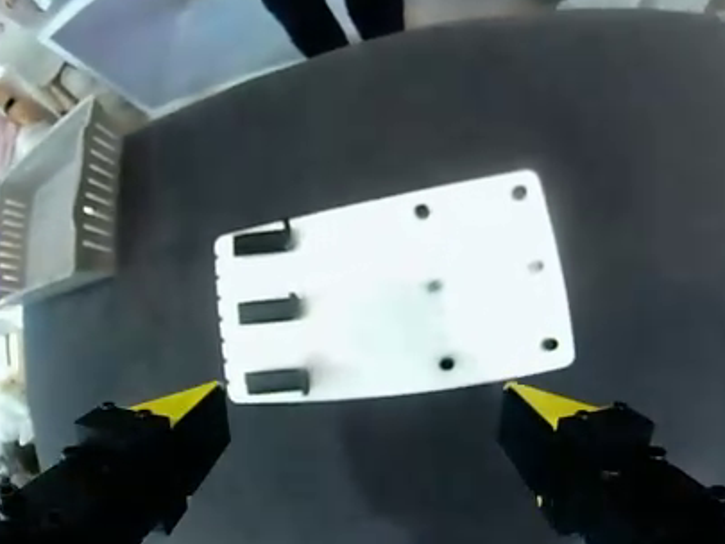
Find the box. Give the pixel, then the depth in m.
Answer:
[61,208], 0.464 m

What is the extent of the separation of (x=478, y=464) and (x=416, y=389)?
3.24 inches

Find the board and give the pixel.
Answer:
[403,289]

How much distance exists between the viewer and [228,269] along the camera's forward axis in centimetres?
34.2

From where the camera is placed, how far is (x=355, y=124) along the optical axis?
1.094 ft

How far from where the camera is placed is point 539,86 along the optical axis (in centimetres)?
28.7

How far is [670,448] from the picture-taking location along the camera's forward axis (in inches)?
8.38

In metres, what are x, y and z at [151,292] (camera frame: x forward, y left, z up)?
(0.375, 0.234, -0.024)

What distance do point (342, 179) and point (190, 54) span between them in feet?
5.190

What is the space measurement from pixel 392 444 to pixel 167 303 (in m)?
0.267

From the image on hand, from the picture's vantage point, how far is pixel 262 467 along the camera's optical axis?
0.313 meters

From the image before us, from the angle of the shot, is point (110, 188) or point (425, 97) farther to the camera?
point (110, 188)

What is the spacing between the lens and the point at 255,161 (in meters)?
0.359

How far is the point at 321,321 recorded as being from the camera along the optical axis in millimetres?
310

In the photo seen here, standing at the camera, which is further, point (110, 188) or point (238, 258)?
point (110, 188)

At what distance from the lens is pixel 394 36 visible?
338 mm

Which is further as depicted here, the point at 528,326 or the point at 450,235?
the point at 450,235

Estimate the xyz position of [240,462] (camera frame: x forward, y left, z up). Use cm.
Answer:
(32.0, 11.9, -18.4)

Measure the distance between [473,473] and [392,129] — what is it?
30.1 centimetres
